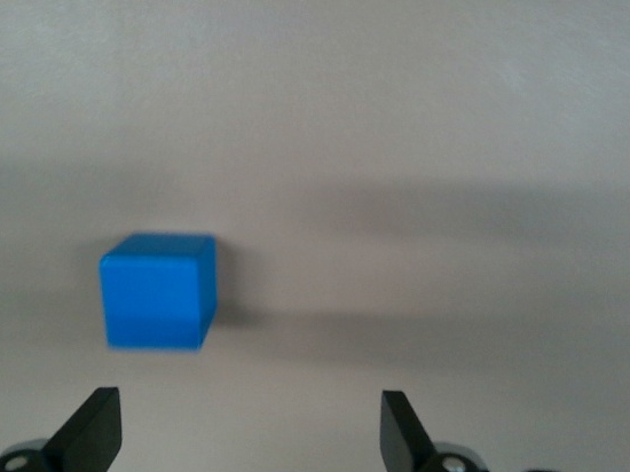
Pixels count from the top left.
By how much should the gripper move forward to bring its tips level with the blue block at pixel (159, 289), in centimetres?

6.1 cm or so.

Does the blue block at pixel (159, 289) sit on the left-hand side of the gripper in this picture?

yes

